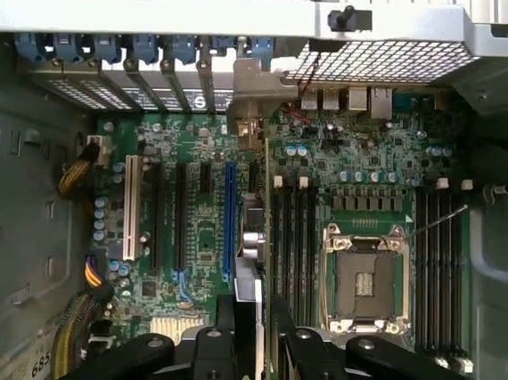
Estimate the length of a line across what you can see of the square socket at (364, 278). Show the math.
True size ≈ 6.5 cm
Endpoints: (333, 278), (408, 279)
Apparent size = √((408 - 333)² + (279 - 278)²) = 75 px
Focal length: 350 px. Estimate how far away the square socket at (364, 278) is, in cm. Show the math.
Depth = focal length · true size / apparent size = 350 · 6.5 / 75 = 30.3 cm
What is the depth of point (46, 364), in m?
0.243
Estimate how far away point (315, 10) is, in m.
0.151
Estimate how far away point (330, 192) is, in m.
0.299
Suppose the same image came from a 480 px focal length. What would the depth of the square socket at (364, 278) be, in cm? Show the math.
Depth = focal length · true size / apparent size = 480 · 6.5 / 75 = 41.6 cm
